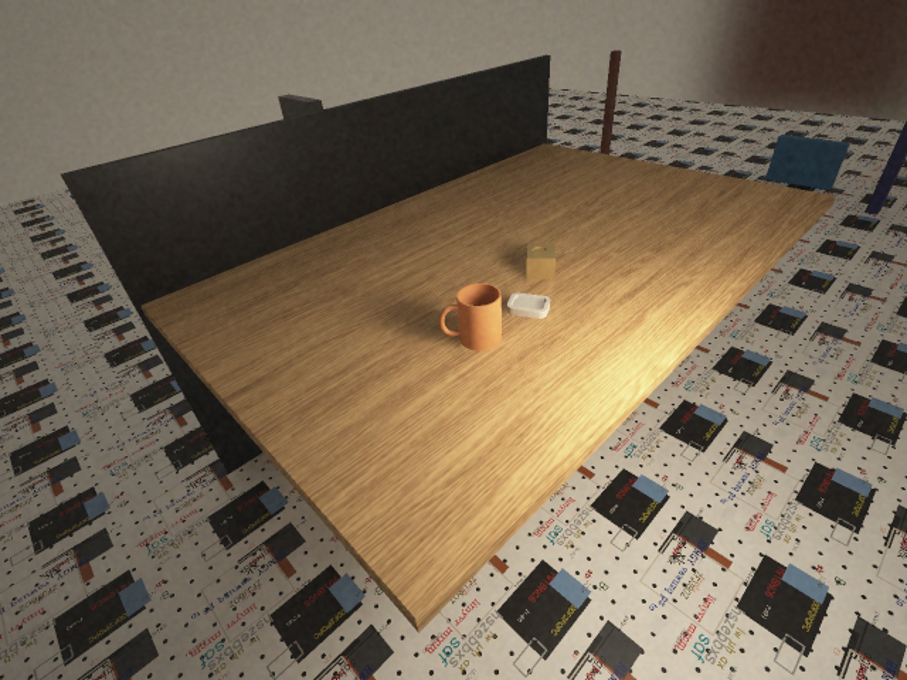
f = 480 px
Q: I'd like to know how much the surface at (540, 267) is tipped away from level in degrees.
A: 90°
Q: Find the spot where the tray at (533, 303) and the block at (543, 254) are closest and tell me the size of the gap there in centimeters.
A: 8.5cm
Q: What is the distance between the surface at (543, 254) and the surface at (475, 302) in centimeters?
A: 24.5cm
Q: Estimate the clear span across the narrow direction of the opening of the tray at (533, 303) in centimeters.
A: 4.5cm
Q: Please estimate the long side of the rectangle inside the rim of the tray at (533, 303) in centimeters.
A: 6.6cm
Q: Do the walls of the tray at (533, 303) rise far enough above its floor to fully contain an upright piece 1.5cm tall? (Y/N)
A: N
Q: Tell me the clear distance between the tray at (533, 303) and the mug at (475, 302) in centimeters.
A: 5.7cm
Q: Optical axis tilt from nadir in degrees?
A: 53°
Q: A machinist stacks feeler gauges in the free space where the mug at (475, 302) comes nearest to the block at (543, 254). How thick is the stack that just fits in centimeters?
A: 19.8cm
